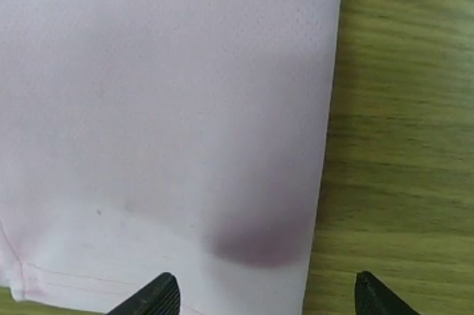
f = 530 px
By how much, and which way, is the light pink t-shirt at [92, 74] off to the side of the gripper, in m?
left: 0.048 metres
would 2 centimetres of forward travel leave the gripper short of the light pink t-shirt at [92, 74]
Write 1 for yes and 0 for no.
1
